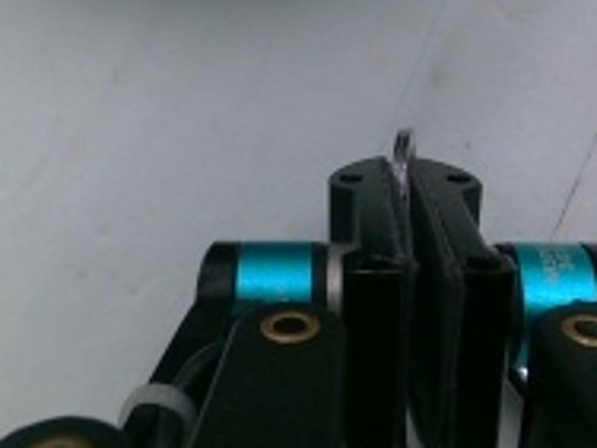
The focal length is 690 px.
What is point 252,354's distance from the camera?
0.065 meters

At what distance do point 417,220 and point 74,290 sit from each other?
0.255ft

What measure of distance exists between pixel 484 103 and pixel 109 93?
7.6 centimetres

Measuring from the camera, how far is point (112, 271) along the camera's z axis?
13.5 centimetres

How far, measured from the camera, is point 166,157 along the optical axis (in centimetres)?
13.8

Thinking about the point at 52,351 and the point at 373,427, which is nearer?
the point at 373,427

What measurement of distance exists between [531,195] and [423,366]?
58 mm

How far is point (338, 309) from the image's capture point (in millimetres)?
75

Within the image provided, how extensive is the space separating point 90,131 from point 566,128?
94 millimetres

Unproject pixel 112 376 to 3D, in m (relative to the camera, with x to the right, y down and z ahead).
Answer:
(-0.034, 0.028, 0.131)

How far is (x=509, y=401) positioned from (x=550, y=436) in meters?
0.011

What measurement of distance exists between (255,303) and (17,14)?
0.355 feet

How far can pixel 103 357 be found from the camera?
0.434 ft

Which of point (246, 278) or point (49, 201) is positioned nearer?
point (246, 278)

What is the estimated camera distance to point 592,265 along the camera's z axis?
0.241 feet

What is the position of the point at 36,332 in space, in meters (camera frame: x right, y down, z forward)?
(-0.050, 0.020, 0.135)

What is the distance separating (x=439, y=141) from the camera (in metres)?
0.130

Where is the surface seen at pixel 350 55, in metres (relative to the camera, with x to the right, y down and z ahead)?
(0.011, -0.034, 0.136)

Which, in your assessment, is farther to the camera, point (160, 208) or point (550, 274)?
point (160, 208)

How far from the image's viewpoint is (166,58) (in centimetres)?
14.2

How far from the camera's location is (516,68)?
130 millimetres
